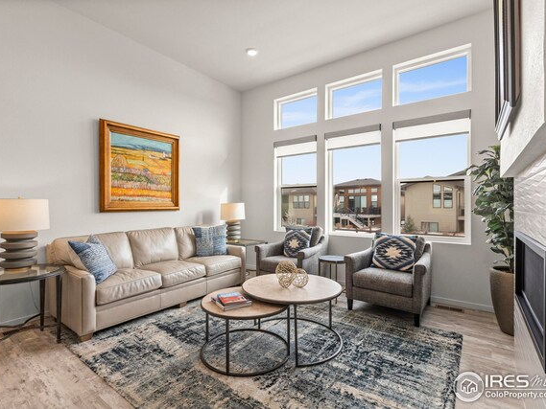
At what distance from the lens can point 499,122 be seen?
81.3 inches

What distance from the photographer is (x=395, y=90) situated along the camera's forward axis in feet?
13.1

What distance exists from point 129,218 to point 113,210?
0.25 metres

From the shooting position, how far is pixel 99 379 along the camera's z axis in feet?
6.48

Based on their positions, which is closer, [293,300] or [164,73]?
[293,300]

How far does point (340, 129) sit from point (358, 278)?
86.7 inches

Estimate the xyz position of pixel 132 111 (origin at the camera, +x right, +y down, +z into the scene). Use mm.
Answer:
(-1795, -1190, 3823)

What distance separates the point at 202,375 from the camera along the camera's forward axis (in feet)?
6.66

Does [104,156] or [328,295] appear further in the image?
[104,156]

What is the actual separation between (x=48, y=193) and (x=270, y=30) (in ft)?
10.1

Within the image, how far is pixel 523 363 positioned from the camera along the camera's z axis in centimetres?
176

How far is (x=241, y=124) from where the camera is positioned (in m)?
5.50

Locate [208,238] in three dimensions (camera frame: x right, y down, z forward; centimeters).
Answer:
(-88, 46, 409)

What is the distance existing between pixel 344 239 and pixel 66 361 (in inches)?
133

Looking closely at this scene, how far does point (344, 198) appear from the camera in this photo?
4.48 metres

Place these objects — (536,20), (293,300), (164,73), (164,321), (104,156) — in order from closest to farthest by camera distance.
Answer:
1. (536,20)
2. (293,300)
3. (164,321)
4. (104,156)
5. (164,73)

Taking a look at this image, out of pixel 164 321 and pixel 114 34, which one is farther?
pixel 114 34

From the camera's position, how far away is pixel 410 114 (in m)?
3.82

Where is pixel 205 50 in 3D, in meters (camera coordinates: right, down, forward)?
(-0.91, -2.09, 4.07)

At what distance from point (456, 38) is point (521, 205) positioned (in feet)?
8.33

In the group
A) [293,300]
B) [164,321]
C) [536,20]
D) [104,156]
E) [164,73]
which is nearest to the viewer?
[536,20]

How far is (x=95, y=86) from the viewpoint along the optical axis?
11.4ft

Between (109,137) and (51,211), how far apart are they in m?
1.05
